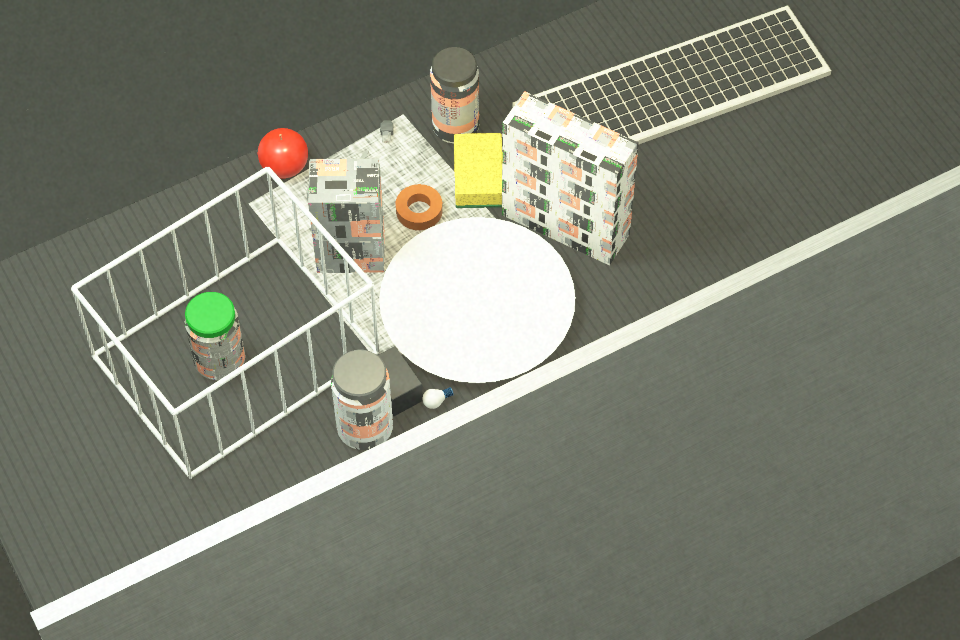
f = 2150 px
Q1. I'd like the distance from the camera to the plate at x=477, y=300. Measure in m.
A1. 2.84 m

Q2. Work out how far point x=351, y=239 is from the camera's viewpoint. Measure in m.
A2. 2.80 m

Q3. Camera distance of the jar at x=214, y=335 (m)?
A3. 2.68 m

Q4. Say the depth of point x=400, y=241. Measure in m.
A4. 2.89 m

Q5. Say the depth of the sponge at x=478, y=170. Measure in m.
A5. 2.91 m

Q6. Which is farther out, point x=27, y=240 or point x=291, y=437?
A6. Point x=27, y=240

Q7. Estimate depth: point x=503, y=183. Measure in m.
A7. 2.85 m

